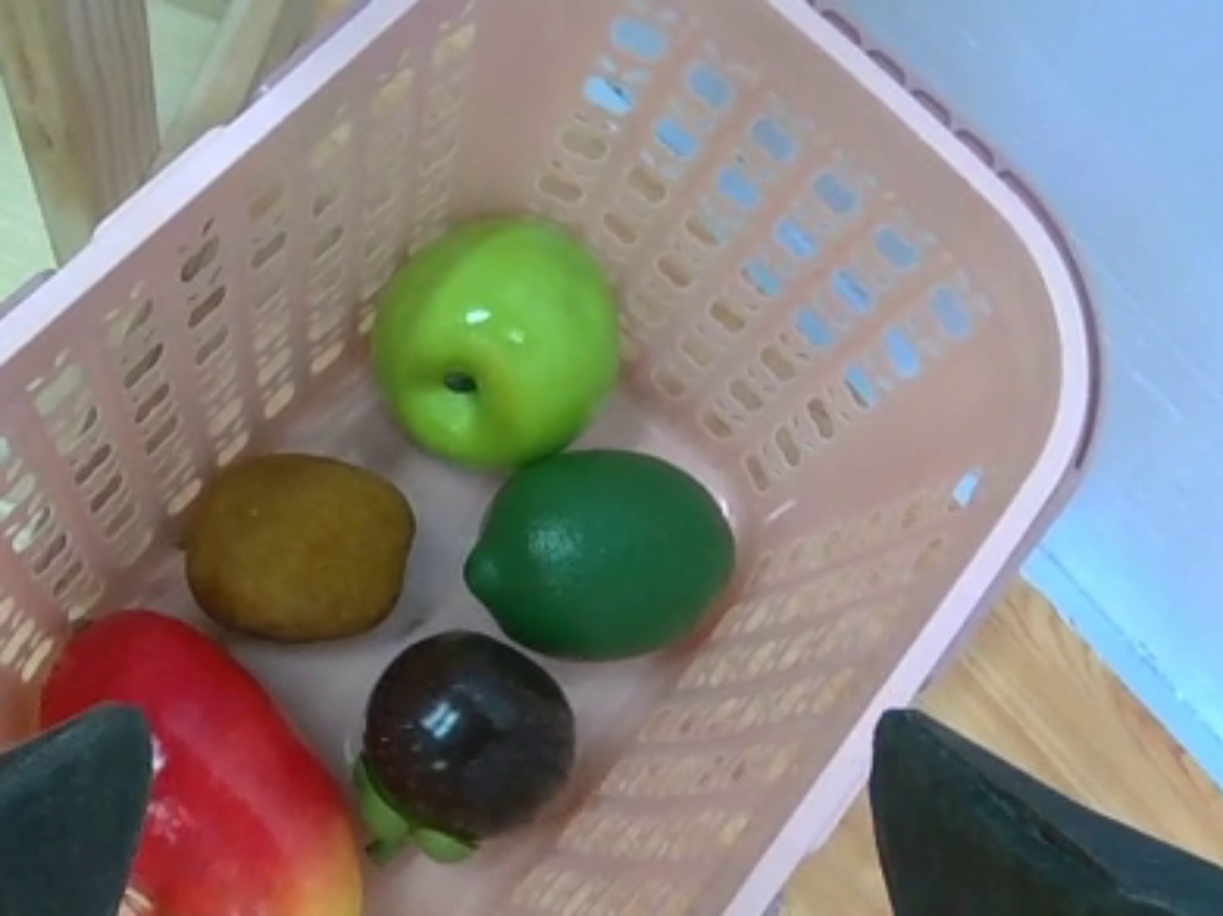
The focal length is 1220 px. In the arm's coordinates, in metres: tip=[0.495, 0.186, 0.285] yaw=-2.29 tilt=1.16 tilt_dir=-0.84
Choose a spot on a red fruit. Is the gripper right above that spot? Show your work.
Red fruit: pixel (245, 845)
Going straight down, the gripper lands at: (340, 851)
Gap right in the image ≈ -0.028 m
Gap up in the image ≈ 0.001 m
Image right, in the arm's axes = (cos(yaw), sin(yaw)) = (cos(-2.29), sin(-2.29)) = (-0.659, -0.752)
Image up, in the arm's axes = (-sin(yaw), cos(yaw)) = (0.752, -0.659)
Move = gap right · image right + gap up · image up = -0.028 · (-0.659, -0.752) + 0.001 · (0.752, -0.659) = (0.019, 0.020) m
Goal = tip + move = (0.495, 0.186) + (0.019, 0.020) = (0.514, 0.206) m
Length of the move = √(0.019² + 0.020²) = 0.028 m
Lined up (within 0.02 m)? 0.028 ≥ 0.02, so no
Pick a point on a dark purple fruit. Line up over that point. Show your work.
Dark purple fruit: pixel (467, 736)
Going straight down, the gripper lands at: (340, 851)
Gap right in the image ≈ 0.033 m
Gap up in the image ≈ 0.033 m
Image right, in the arm's axes = (cos(yaw), sin(yaw)) = (cos(-2.29), sin(-2.29)) = (-0.659, -0.752)
Image up, in the arm's axes = (-sin(yaw), cos(yaw)) = (0.752, -0.659)
Move = gap right · image right + gap up · image up = 0.033 · (-0.659, -0.752) + 0.033 · (0.752, -0.659) = (0.003, -0.047) m
Goal = tip + move = (0.495, 0.186) + (0.003, -0.047) = (0.498, 0.139) m
Length of the move = √(0.003² + (-0.047)²) = 0.047 m
Lined up already (within 0.02 m)? 0.047 ≥ 0.02, so no
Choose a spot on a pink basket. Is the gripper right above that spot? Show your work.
Pink basket: pixel (858, 320)
Going straight down, the gripper lands at: (340, 851)
Gap right in the image ≈ 0.135 m
Gap up in the image ≈ 0.150 m
Image right, in the arm's axes = (cos(yaw), sin(yaw)) = (cos(-2.29), sin(-2.29)) = (-0.659, -0.752)
Image up, in the arm's axes = (-sin(yaw), cos(yaw)) = (0.752, -0.659)
Move = gap right · image right + gap up · image up = 0.135 · (-0.659, -0.752) + 0.150 · (0.752, -0.659) = (0.024, -0.200) m
Goal = tip + move = (0.495, 0.186) + (0.024, -0.200) = (0.519, -0.014) m
Length of the move = √(0.024² + (-0.200)²) = 0.201 m
Lined up (within 0.02 m)? 0.201 ≥ 0.02, so no
